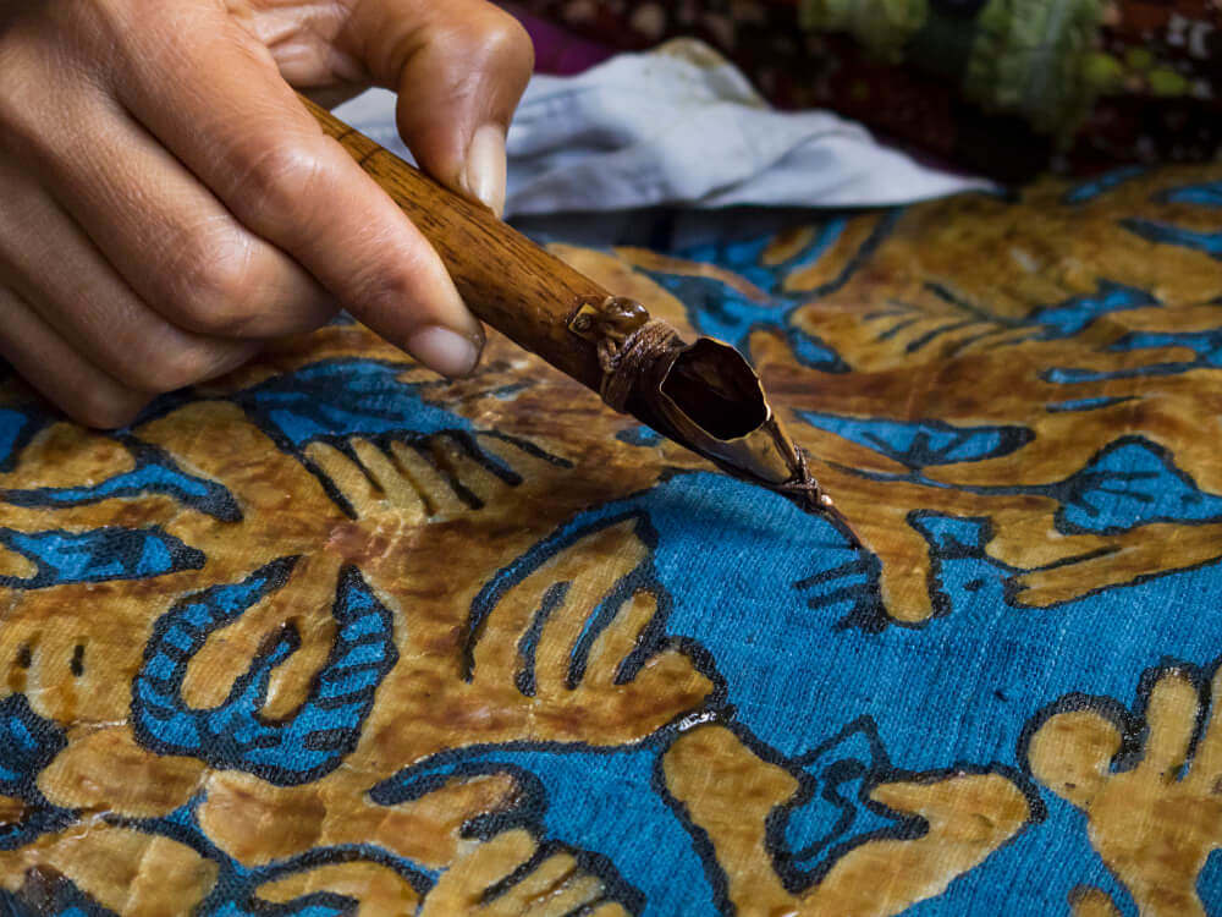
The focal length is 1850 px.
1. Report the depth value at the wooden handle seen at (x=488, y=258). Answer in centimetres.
about 28.9 cm
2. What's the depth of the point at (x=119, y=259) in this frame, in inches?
about 11.7 in
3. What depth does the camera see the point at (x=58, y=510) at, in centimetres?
about 30.0 cm
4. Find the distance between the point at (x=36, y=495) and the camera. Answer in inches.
about 11.9 in
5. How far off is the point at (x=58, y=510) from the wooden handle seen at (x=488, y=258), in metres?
about 0.082 m
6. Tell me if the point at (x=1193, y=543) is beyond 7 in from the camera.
yes
